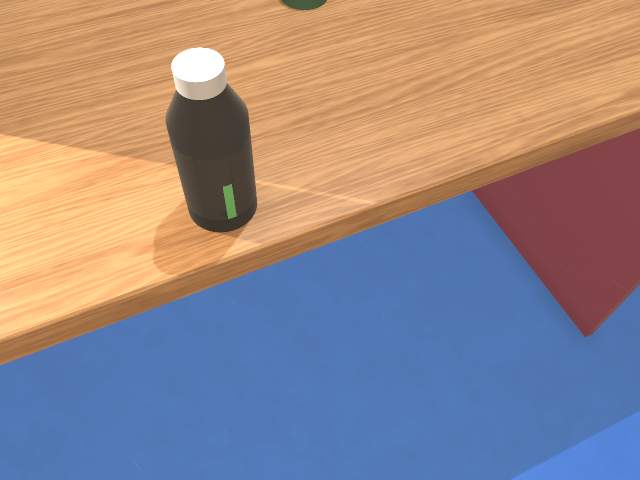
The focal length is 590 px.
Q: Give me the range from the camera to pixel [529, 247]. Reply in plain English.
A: Depth: 47.7 inches.
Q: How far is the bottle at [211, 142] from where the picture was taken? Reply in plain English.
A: The camera is 13.8 inches from the bottle at [211, 142].
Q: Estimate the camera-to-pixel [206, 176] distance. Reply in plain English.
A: 14.7 inches or so.
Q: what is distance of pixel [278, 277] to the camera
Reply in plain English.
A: 47.3 inches or so.
